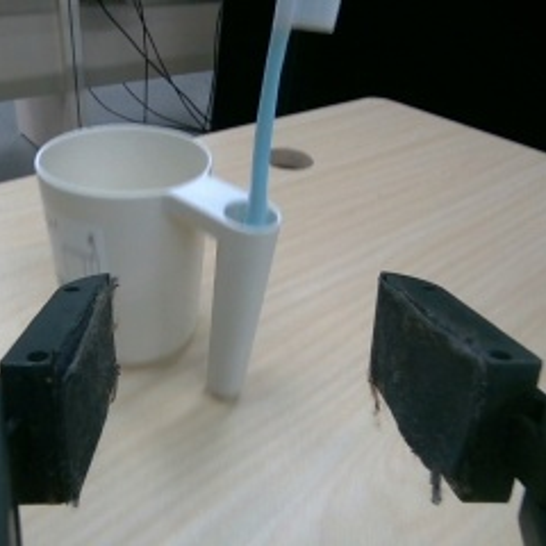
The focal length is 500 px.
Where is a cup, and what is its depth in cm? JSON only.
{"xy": [139, 201], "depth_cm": 18.7}
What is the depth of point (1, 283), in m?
0.293
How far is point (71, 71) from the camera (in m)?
1.554
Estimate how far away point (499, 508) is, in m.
0.197
